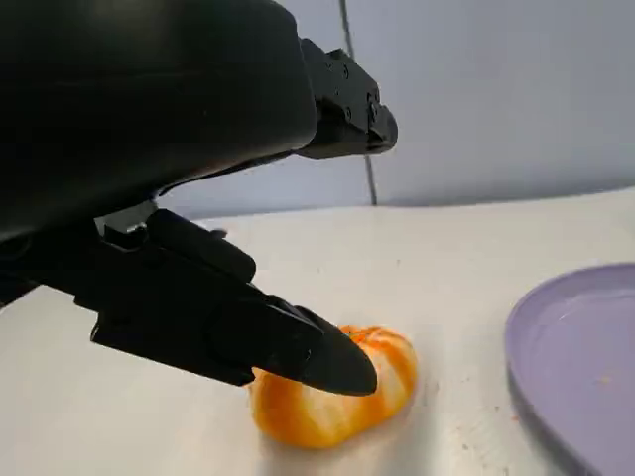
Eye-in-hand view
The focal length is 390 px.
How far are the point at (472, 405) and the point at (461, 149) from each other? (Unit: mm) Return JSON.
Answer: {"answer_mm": 338}
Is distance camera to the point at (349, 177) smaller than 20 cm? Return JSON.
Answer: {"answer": false}
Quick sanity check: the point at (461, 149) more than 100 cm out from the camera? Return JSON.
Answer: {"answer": false}
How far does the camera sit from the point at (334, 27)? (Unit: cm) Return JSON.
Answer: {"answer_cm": 45.9}
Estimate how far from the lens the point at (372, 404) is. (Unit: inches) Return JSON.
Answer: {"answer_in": 8.9}
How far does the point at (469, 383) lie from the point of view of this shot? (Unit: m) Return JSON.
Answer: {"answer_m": 0.255}
